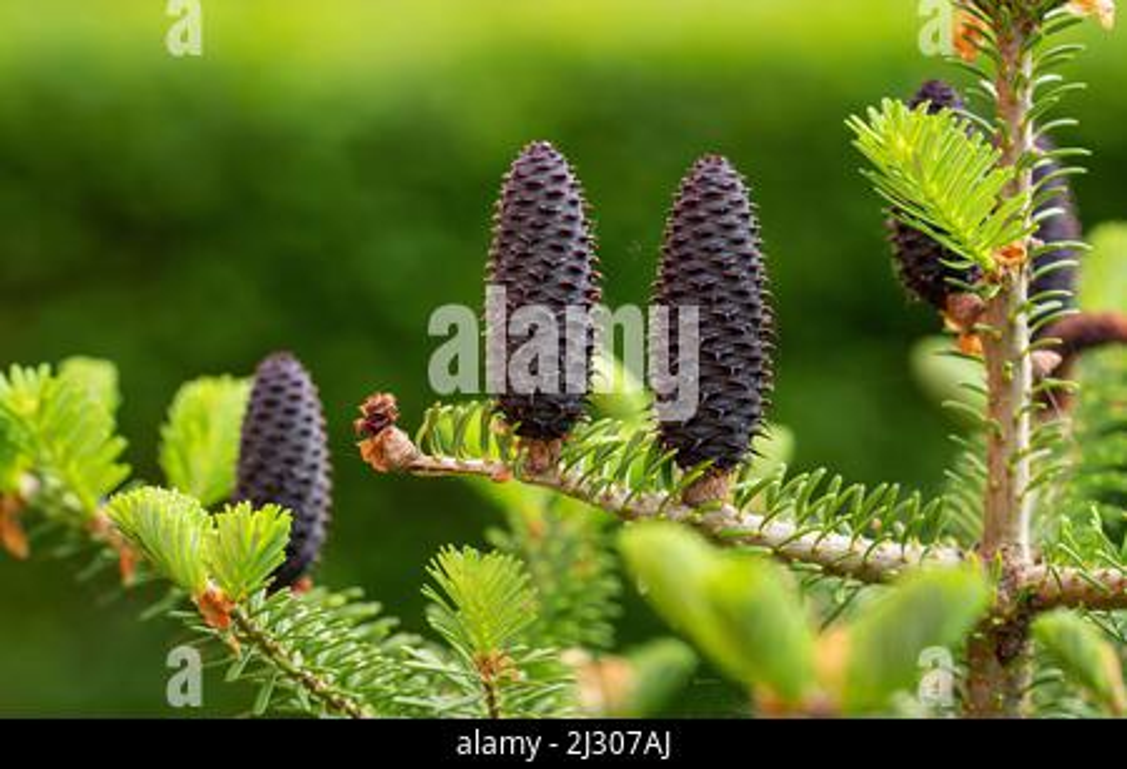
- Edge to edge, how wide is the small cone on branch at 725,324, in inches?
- approximately 1.0in
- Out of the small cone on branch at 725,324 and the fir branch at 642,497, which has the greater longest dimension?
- the fir branch
